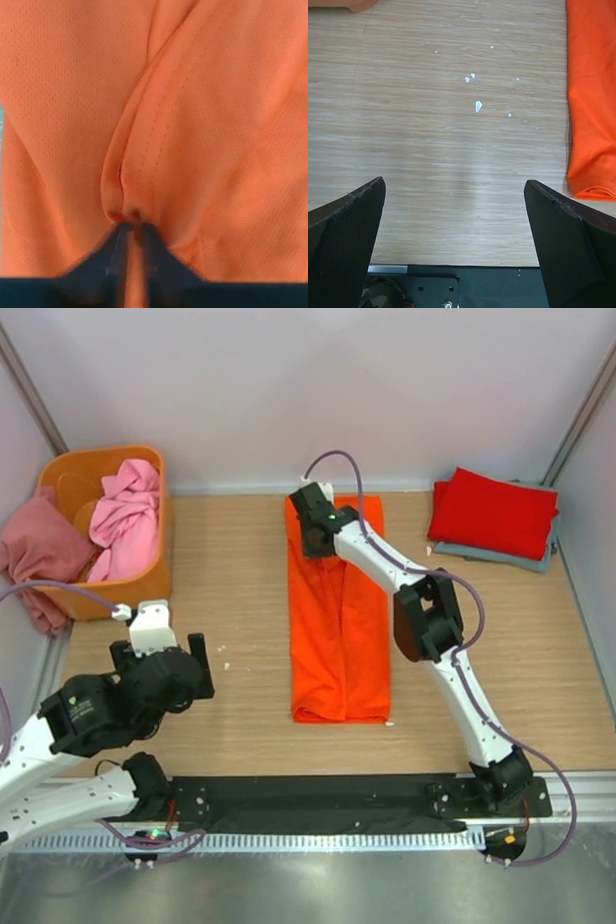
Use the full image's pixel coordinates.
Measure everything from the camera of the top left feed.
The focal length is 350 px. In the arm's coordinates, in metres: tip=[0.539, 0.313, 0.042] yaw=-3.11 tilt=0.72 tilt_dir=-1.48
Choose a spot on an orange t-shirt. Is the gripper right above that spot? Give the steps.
Orange t-shirt: at (226, 111)
Going straight down, the gripper lands at: (133, 229)
Gap right in the image ≈ 0.038 m
Gap up in the image ≈ 0.051 m
Image right, in the arm's axes = (cos(yaw), sin(yaw)) = (cos(-3.11), sin(-3.11)) = (-1.000, -0.032)
Image up, in the arm's axes = (-sin(yaw), cos(yaw)) = (0.032, -1.000)
Move = gap right × image right + gap up × image up = 0.038 × (-1.000, -0.032) + 0.051 × (0.032, -1.000) = (-0.036, -0.052) m
Goal = tip + move = (0.539, 0.313) + (-0.036, -0.052) = (0.503, 0.261) m
Length of the move = √((-0.036)² + (-0.052)²) = 0.063 m
Lined up (within 0.02 m)? 0.063 ≥ 0.02, so no
